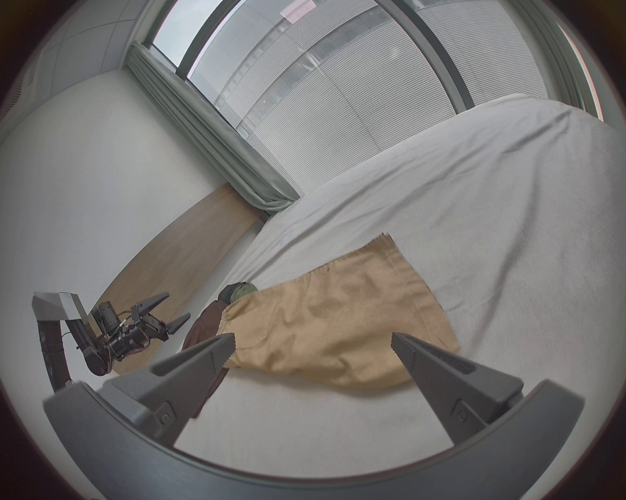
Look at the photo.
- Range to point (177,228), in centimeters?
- roughly 86.4cm
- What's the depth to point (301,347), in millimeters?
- roughly 215mm
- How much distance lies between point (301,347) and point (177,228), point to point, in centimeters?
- roughly 107.4cm
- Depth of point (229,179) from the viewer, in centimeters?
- roughly 117.5cm
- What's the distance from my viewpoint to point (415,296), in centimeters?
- roughly 18.6cm
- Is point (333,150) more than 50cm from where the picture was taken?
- yes
